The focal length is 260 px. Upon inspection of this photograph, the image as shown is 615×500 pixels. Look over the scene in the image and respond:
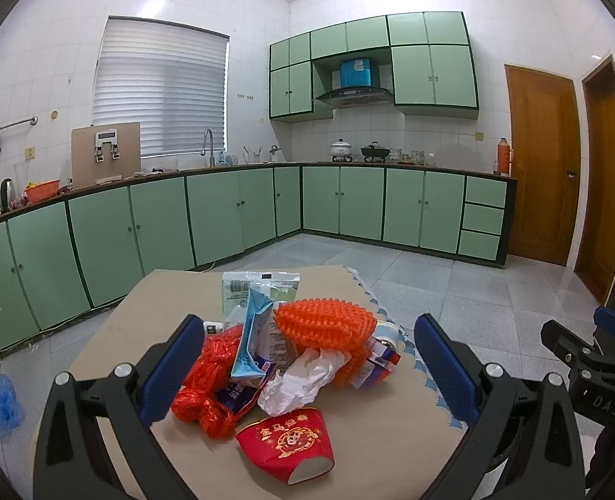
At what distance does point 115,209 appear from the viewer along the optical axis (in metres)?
1.233

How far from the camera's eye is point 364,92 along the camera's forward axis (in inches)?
83.35

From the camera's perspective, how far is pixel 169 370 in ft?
0.249

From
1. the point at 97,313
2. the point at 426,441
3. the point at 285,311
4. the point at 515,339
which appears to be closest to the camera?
the point at 426,441

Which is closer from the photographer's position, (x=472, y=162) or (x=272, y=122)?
(x=472, y=162)

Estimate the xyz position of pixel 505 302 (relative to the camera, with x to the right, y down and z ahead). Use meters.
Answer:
(1.299, 0.349, 1.289)

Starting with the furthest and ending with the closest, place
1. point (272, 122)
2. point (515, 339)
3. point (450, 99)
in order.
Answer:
1. point (272, 122)
2. point (450, 99)
3. point (515, 339)

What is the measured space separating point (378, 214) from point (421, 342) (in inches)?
92.31

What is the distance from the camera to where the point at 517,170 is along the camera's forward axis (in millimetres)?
1840

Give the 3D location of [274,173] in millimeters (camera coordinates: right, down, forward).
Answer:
(-316, -731, 2364)

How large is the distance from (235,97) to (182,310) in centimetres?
269.5

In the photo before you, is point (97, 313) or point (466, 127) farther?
point (466, 127)

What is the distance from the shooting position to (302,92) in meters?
2.499

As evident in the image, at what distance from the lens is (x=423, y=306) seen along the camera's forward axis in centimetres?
137.6

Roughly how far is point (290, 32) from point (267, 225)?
2.933 meters

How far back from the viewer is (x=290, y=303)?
1.054 ft

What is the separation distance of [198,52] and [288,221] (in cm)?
209.3

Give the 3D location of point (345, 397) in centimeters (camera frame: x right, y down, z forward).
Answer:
(4.7, 18.4, 28.0)

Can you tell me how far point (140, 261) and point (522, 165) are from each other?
11.242 feet

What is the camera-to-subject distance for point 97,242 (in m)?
1.163

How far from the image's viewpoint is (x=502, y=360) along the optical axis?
0.848 meters

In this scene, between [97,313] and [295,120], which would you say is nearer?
[97,313]

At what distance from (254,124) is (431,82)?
1.988 m
